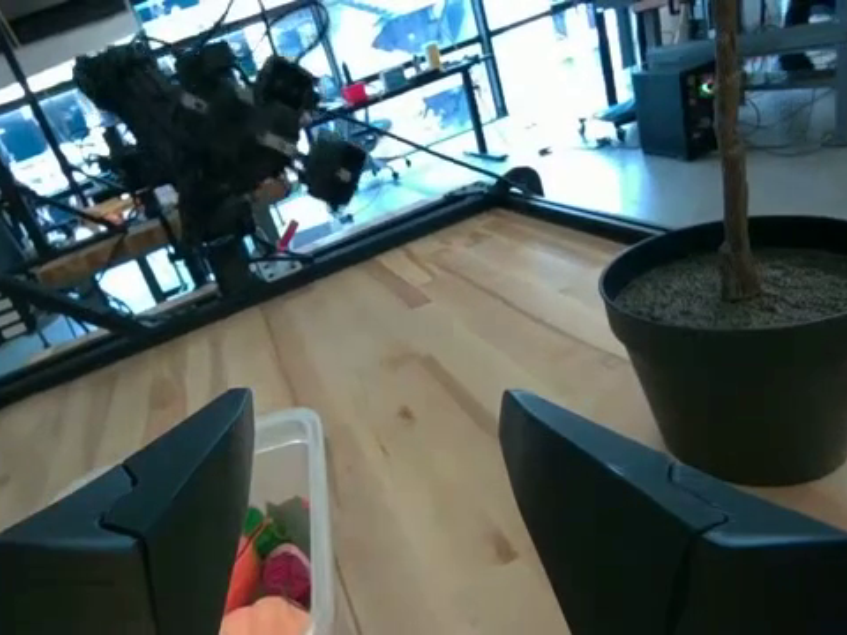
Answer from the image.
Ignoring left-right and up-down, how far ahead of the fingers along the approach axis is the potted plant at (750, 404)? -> About 4.7 in, forward only.
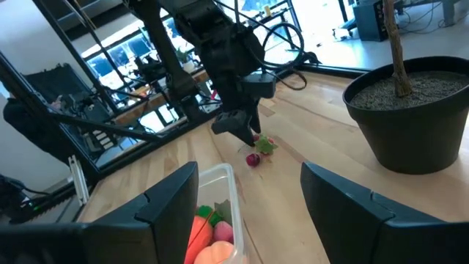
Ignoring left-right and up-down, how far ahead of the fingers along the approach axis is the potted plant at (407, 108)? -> About 4.5 in, forward only.
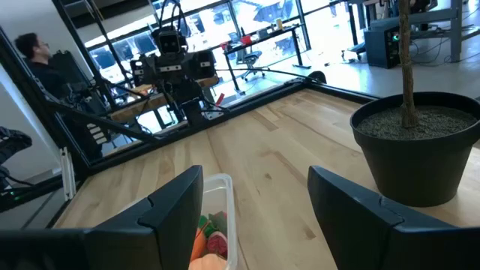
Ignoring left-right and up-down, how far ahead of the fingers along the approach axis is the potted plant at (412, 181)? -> About 4.9 in, forward only.
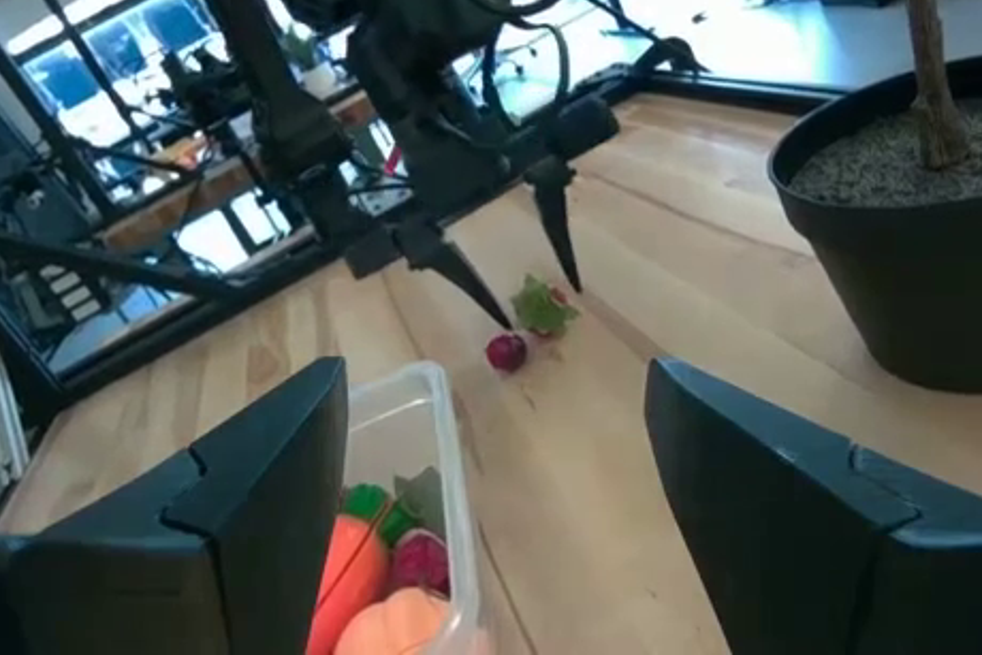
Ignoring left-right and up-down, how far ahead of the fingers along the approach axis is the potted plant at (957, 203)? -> About 4.5 in, forward only.
